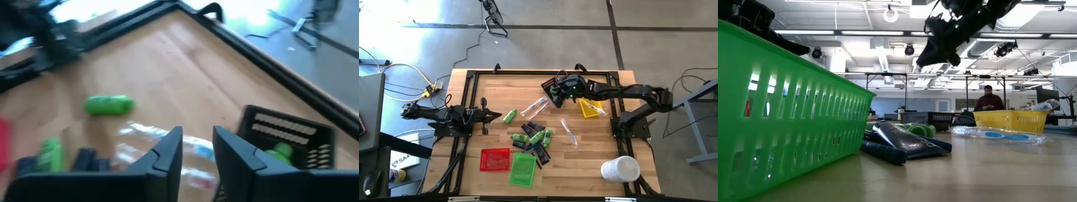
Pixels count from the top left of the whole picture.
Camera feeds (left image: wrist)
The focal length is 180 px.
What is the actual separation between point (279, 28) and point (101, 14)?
1.682m

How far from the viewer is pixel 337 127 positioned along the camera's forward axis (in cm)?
27.7

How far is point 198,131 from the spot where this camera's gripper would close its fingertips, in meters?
0.206

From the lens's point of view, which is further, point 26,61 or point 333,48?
point 333,48

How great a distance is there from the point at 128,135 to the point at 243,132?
199 mm

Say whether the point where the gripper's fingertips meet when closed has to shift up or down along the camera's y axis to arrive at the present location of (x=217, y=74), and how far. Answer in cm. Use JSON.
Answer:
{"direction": "up", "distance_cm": 7.3}

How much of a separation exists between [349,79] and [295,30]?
0.620 metres

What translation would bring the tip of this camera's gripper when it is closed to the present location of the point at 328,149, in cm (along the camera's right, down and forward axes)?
(16.6, 4.0, 11.0)

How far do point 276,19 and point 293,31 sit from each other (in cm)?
25.6

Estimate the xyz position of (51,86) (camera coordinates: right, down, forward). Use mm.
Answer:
(-325, -36, 445)

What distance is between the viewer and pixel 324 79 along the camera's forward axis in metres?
1.321

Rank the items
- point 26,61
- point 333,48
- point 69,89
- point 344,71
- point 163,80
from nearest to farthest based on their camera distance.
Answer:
point 163,80 < point 69,89 < point 26,61 < point 344,71 < point 333,48

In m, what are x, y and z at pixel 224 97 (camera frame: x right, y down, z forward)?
(0.077, -0.006, 0.345)

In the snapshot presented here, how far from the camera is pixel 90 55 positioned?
49.5 cm

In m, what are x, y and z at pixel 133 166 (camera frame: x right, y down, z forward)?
(-0.017, 0.022, 0.061)

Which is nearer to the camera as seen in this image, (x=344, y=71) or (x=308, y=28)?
(x=344, y=71)

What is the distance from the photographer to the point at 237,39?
414 mm

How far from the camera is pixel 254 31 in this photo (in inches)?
68.92

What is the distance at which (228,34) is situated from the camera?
1.414 ft

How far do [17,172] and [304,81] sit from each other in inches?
19.93

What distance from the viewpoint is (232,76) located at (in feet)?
1.219

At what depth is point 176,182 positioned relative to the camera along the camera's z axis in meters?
0.078

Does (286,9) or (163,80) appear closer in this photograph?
(163,80)

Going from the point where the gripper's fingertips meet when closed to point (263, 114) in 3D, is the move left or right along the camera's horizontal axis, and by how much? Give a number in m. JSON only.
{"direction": "right", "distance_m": 0.104}

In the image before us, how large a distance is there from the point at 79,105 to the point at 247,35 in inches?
67.12

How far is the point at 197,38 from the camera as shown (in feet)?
1.515

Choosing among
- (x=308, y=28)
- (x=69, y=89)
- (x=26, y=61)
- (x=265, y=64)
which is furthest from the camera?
(x=308, y=28)
